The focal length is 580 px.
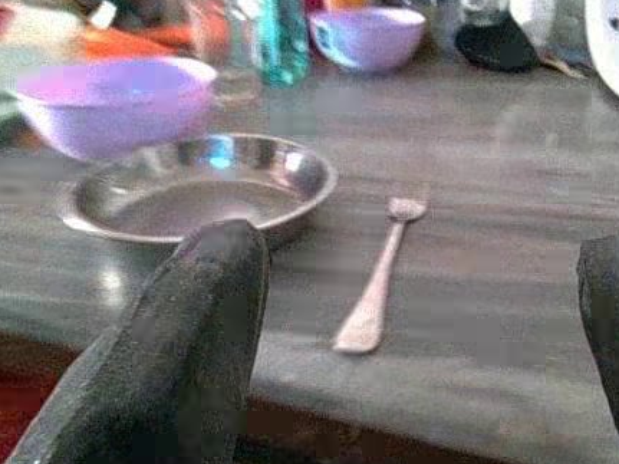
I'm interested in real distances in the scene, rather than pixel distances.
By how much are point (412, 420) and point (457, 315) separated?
6.3 centimetres

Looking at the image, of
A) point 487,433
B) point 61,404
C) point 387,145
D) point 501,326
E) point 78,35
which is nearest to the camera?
point 61,404

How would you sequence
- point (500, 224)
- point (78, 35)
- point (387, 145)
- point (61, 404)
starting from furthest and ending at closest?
point (78, 35), point (387, 145), point (500, 224), point (61, 404)

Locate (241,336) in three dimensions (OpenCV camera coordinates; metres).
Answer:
(-0.010, 0.015, 0.085)

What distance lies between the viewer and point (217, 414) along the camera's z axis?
7.4 cm

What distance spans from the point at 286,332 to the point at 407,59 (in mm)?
520

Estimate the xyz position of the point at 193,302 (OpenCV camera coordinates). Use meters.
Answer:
(-0.014, 0.009, 0.073)

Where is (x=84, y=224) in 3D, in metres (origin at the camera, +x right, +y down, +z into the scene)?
(-0.112, -0.004, 0.300)

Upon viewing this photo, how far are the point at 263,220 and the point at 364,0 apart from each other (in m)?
0.52

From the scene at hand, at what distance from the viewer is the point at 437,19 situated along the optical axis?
73.8 cm

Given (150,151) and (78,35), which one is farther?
(78,35)

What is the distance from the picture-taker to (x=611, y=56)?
1.611ft

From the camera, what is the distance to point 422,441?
21.6 centimetres

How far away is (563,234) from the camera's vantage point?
32.5 centimetres

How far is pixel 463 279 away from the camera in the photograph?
28.9cm

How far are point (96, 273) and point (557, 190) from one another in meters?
0.29

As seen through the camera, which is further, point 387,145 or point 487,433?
point 387,145

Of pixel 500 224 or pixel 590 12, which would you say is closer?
pixel 500 224

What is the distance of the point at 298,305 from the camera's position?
0.28 metres

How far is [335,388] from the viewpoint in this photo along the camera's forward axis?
0.23 metres

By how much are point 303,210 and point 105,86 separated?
25.9cm

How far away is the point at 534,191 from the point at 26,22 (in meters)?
0.49

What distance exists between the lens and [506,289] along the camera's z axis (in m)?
0.28
